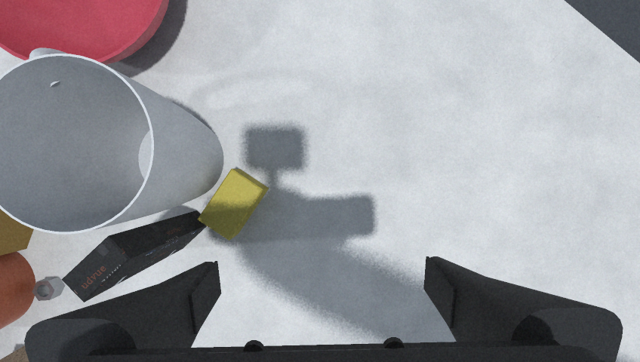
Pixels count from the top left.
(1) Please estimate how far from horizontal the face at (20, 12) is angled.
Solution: 50 deg
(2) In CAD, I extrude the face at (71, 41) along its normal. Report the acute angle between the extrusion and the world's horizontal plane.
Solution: 56 deg
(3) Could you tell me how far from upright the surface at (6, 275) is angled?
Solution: 3 deg
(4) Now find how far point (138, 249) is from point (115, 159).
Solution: 113 mm
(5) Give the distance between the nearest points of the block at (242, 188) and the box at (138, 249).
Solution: 6 mm
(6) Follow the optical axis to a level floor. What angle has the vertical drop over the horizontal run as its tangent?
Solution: 89 deg
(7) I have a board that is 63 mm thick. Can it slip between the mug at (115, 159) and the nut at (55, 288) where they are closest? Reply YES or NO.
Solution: YES
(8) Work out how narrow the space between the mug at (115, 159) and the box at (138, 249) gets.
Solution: 6 mm
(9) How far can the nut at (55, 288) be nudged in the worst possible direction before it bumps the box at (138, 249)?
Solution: 120 mm
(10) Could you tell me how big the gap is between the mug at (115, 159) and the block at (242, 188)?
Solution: 9 mm
